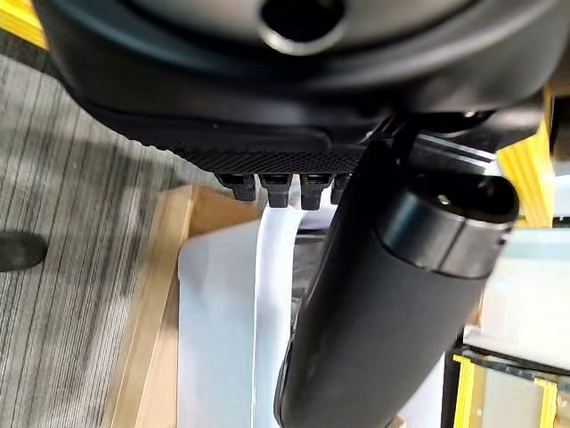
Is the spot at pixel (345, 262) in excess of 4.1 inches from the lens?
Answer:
nope
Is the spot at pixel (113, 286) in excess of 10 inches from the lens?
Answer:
yep
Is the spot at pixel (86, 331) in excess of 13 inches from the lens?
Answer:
yep
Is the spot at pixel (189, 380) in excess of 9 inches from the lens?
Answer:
yep
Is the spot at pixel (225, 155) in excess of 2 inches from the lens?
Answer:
yep
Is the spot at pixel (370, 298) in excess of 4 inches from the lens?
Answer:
nope
